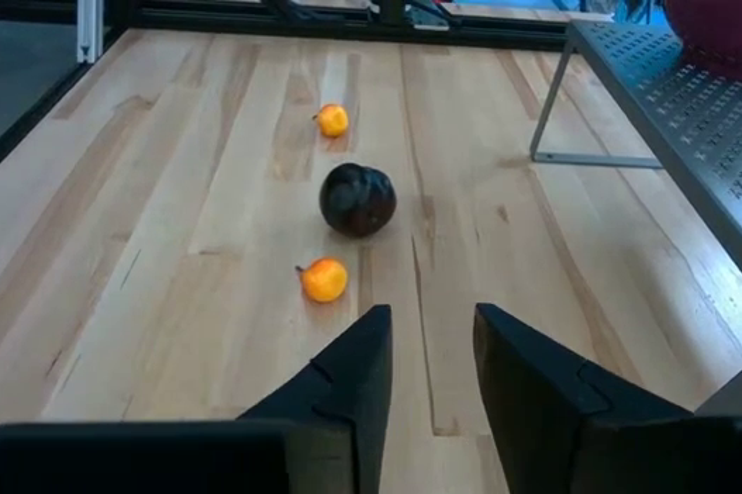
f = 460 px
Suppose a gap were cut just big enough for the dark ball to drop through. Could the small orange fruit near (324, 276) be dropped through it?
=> yes
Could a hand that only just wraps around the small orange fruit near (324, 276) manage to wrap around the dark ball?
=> no
